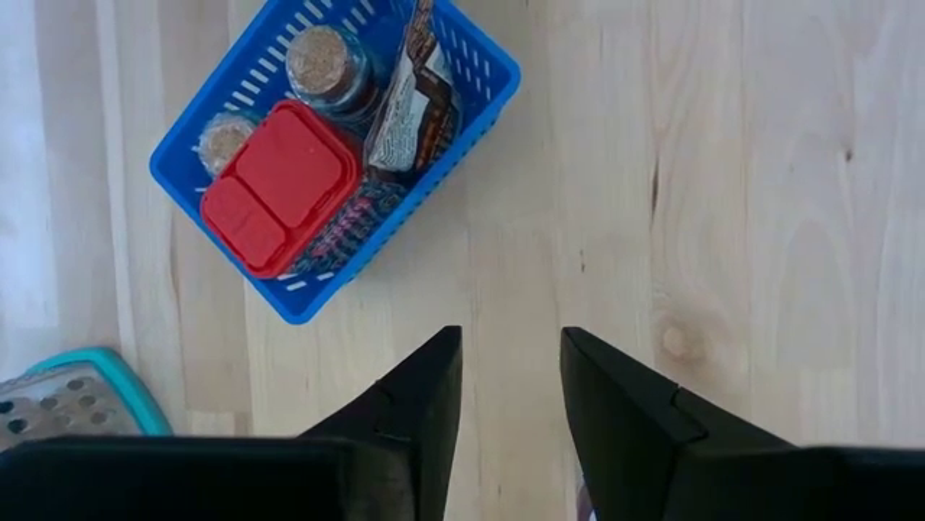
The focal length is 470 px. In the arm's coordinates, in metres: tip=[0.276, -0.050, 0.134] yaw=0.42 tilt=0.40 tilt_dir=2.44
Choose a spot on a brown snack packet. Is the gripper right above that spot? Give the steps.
Brown snack packet: pixel (415, 125)
Spot straight below the gripper: (535, 304)
Offset right in the picture: about -0.051 m
Offset up in the picture: about 0.083 m
Picture right, in the arm's axes = (cos(yaw), sin(yaw)) = (cos(0.42), sin(0.42)) = (0.913, 0.408)
Picture up, in the arm's axes = (-sin(yaw), cos(yaw)) = (-0.408, 0.913)
Move = offset right * picture right + offset up * picture up = -0.051 * (0.913, 0.408) + 0.083 * (-0.408, 0.913) = (-0.080, 0.055) m
New position = tip + move = (0.276, -0.050) + (-0.080, 0.055) = (0.196, 0.005) m
Length of the move = sqrt((-0.080)^2 + 0.055^2) = 0.097 m
Lined up (within 0.02 m)? 0.097 >= 0.02, so no
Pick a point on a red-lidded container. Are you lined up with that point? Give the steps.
Red-lidded container: pixel (286, 181)
Spot straight below the gripper: (535, 304)
Offset right in the picture: about -0.093 m
Offset up in the picture: about 0.052 m
Picture right, in the arm's axes = (cos(yaw), sin(yaw)) = (cos(0.42), sin(0.42)) = (0.913, 0.408)
Picture up, in the arm's axes = (-sin(yaw), cos(yaw)) = (-0.408, 0.913)
Move = offset right * picture right + offset up * picture up = -0.093 * (0.913, 0.408) + 0.052 * (-0.408, 0.913) = (-0.106, 0.010) m
New position = tip + move = (0.276, -0.050) + (-0.106, 0.010) = (0.170, -0.040) m
Length of the move = sqrt((-0.106)^2 + 0.010^2) = 0.106 m
Lined up (within 0.02 m)? 0.106 >= 0.02, so no
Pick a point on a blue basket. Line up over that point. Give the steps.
Blue basket: pixel (246, 86)
Spot straight below the gripper: (535, 304)
Offset right in the picture: about -0.138 m
Offset up in the picture: about 0.109 m
Picture right, in the arm's axes = (cos(yaw), sin(yaw)) = (cos(0.42), sin(0.42)) = (0.913, 0.408)
Picture up, in the arm's axes = (-sin(yaw), cos(yaw)) = (-0.408, 0.913)
Move = offset right * picture right + offset up * picture up = -0.138 * (0.913, 0.408) + 0.109 * (-0.408, 0.913) = (-0.170, 0.043) m
New position = tip + move = (0.276, -0.050) + (-0.170, 0.043) = (0.106, -0.007) m
Length of the move = sqrt((-0.170)^2 + 0.043^2) = 0.175 m
Already lined up (within 0.02 m)? 0.175 >= 0.02, so no
